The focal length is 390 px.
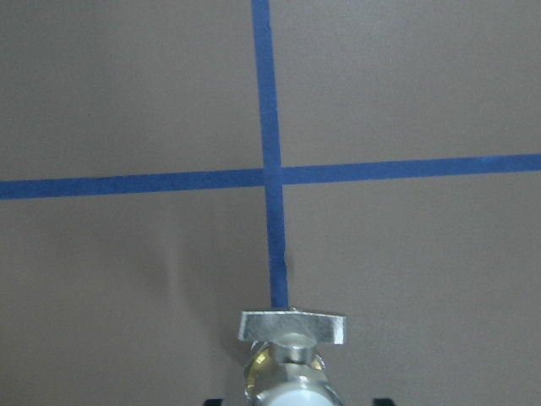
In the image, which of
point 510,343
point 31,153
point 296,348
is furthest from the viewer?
point 510,343

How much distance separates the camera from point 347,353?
0.23 meters

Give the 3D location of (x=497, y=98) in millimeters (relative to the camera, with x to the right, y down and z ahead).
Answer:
(132, -62, 228)

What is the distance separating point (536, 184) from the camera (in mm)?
232

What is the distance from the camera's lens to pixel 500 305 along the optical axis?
0.772 ft

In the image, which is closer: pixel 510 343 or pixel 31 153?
pixel 31 153

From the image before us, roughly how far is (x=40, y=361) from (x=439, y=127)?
266 mm

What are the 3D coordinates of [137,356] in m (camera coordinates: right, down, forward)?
(-0.077, 0.087, 0.226)

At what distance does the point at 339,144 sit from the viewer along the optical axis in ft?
0.74

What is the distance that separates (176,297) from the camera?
0.23 m

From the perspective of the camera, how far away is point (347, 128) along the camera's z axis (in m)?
0.22

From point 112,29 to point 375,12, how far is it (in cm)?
14.6

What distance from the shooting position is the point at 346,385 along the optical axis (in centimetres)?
23.3

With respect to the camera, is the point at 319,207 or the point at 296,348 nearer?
the point at 296,348

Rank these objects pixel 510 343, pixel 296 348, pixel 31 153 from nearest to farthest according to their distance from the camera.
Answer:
pixel 296 348
pixel 31 153
pixel 510 343

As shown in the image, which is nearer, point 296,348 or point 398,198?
point 296,348

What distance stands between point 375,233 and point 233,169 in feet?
0.30

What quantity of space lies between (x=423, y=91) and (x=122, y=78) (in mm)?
169

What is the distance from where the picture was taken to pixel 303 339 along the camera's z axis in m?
0.17

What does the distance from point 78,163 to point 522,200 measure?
0.846 ft

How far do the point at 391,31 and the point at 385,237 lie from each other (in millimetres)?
117

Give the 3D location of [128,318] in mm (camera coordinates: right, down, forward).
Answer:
(-81, 65, 224)

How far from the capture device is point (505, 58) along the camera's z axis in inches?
8.92
